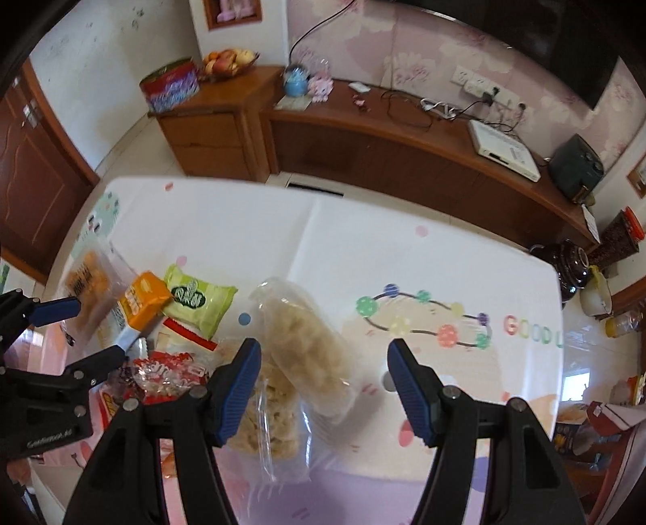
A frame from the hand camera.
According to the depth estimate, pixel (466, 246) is 22.0 centimeters from the camera.
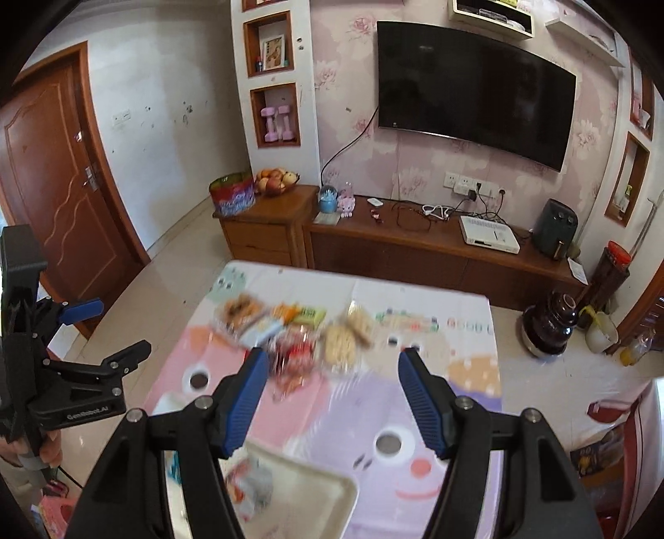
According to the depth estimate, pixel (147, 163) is 153.9 centimeters from the camera.
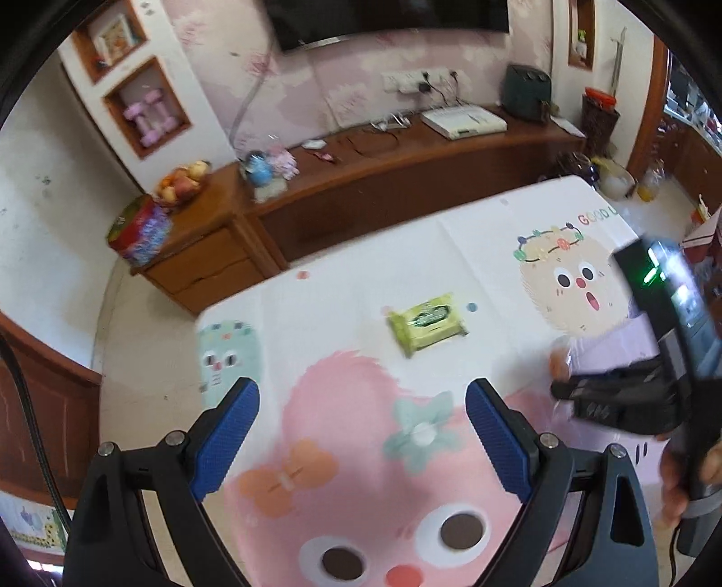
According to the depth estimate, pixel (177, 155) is 84.5 centimeters from the camera.
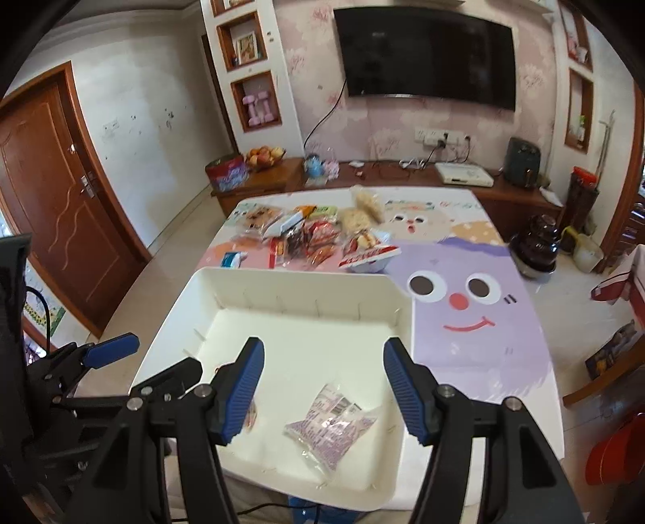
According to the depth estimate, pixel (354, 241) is 38.2 centimeters from the camera.
